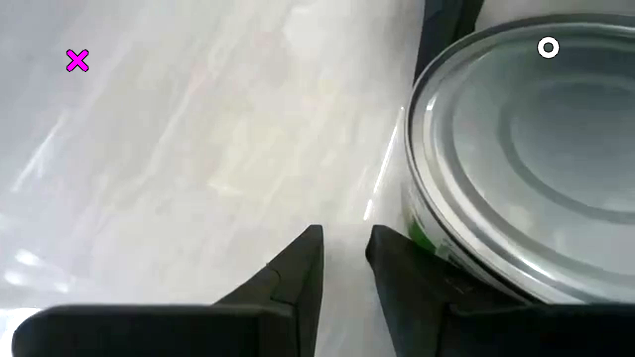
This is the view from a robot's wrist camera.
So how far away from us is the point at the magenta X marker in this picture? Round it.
About 18 centimeters.
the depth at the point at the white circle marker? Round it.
Maybe 9 centimeters.
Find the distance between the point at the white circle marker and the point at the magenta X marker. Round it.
~23 centimeters
